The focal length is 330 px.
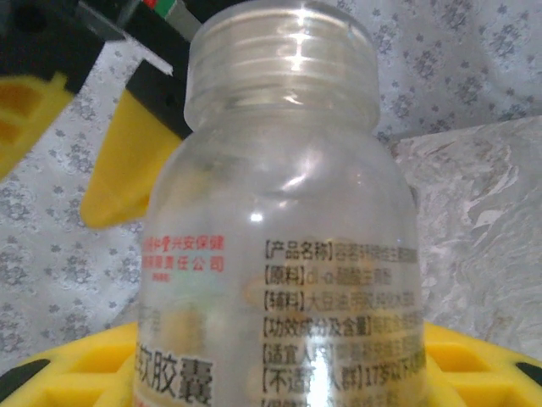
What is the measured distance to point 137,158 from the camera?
0.140m

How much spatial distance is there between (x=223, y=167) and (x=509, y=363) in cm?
6.3

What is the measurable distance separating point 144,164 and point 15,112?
59mm

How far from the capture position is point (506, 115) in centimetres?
57.0

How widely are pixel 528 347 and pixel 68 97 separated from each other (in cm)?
33.2

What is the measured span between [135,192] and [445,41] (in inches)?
23.10

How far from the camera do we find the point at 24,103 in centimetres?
7.9

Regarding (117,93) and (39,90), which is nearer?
(39,90)

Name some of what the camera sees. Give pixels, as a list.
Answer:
- clear plastic pill bottle [279, 237]

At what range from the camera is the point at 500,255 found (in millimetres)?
328

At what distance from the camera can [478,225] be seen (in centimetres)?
37.1

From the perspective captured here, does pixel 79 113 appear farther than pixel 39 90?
Yes

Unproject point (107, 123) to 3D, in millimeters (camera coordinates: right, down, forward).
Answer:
(-288, -138, 567)

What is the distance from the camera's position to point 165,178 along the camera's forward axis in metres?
0.060

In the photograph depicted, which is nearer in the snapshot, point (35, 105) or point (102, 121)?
point (35, 105)

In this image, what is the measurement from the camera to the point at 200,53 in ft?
0.213

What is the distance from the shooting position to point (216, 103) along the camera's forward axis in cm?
6.1

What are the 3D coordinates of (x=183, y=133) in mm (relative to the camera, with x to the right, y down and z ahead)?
(-37, -28, 132)
